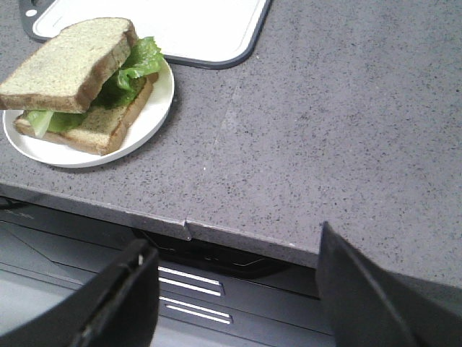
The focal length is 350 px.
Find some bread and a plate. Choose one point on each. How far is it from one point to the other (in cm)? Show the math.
Bread: at (63, 76), depth ≈ 33.5 cm
Plate: at (61, 155), depth ≈ 36.4 cm
Offset across the image ≈ 7.5 cm
Depth offset = 36.4 − 33.5 = 2.9 cm
Straight-line distance = √(offset across the image² + depth offset²) = √(7.5² + 2.9²) = 8.0 cm
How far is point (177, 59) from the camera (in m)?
0.43
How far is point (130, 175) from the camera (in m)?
0.35
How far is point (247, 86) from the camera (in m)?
0.41
